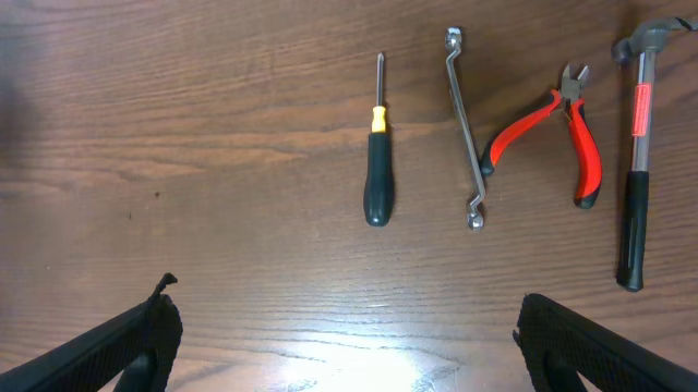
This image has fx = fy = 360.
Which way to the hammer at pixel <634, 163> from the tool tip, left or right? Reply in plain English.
The hammer at pixel <634, 163> lies to the gripper's right.
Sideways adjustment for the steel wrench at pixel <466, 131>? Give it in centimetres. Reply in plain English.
The lateral move that lines the hand up with the steel wrench at pixel <466, 131> is 9.4 centimetres right.
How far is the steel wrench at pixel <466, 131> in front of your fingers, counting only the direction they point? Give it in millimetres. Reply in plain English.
Along the tool axis, the steel wrench at pixel <466, 131> sits beyond the tool tip by 205 millimetres.
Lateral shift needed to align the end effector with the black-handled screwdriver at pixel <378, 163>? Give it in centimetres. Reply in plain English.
Taken left-right from the claw, the black-handled screwdriver at pixel <378, 163> is located 2.5 centimetres right.
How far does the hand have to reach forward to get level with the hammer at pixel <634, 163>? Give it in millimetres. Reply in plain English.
Along the tool axis, the hammer at pixel <634, 163> sits beyond the tool tip by 154 millimetres.
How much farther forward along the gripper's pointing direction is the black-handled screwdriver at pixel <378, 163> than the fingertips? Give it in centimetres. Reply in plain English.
The remaining forward travel before the fingers are even with the black-handled screwdriver at pixel <378, 163> is 19.8 centimetres.
